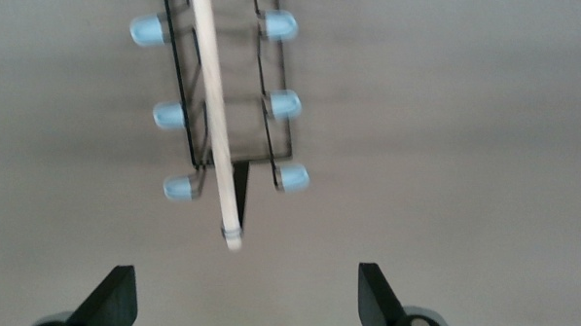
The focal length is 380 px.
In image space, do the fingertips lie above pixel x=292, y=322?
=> yes
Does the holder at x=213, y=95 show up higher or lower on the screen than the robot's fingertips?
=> higher
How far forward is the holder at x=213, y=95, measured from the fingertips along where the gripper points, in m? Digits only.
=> 0.127
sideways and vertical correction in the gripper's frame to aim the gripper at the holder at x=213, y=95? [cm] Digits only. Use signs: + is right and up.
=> (-3.4, 7.6)
